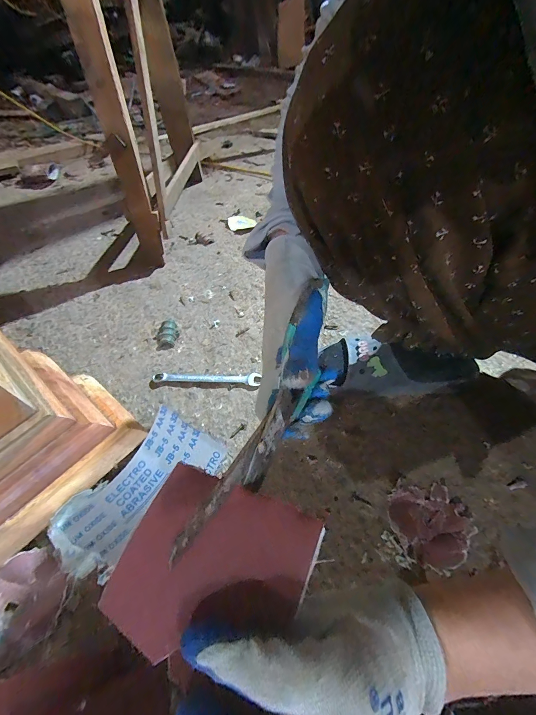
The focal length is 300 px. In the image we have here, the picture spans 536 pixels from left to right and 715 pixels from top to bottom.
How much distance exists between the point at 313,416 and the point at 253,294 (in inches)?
16.47

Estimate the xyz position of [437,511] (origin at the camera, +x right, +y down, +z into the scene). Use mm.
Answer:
(210, 191, 374)

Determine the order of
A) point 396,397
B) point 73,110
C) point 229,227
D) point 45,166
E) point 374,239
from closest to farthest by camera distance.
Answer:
1. point 374,239
2. point 396,397
3. point 229,227
4. point 45,166
5. point 73,110

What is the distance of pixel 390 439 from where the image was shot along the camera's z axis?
0.435 metres

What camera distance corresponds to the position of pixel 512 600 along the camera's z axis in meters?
0.181

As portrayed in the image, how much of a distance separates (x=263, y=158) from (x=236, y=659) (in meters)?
1.415

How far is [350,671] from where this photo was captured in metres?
0.137

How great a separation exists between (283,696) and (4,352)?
492 millimetres

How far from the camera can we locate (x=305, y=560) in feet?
0.570

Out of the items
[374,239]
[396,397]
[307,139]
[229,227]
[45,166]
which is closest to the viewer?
[307,139]

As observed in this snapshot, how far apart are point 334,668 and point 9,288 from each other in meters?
0.841

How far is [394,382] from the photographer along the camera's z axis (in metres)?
0.454

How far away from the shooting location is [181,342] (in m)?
0.558

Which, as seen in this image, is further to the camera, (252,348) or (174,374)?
(252,348)

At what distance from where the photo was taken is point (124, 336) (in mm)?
561

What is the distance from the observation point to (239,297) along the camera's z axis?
0.641 m

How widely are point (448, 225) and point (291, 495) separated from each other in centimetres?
34.0

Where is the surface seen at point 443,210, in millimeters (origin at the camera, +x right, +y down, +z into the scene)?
(102, -85, 175)

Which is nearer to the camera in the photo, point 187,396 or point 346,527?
point 346,527

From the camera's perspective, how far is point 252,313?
60.8cm

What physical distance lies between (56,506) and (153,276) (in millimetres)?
490

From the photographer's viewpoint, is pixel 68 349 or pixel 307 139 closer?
pixel 307 139

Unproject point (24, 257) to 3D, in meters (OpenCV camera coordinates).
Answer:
(-0.596, -0.244, 0.738)
